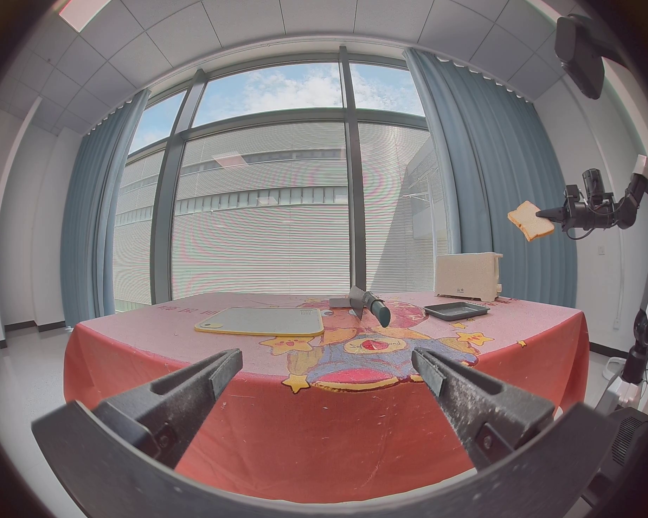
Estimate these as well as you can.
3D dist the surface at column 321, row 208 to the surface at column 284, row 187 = 30 centimeters
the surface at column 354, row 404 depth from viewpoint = 15 centimeters
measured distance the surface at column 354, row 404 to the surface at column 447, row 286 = 62 centimeters
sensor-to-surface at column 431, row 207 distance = 117 centimeters
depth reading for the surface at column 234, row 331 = 29 centimeters
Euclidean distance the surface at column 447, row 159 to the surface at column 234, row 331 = 141 centimeters
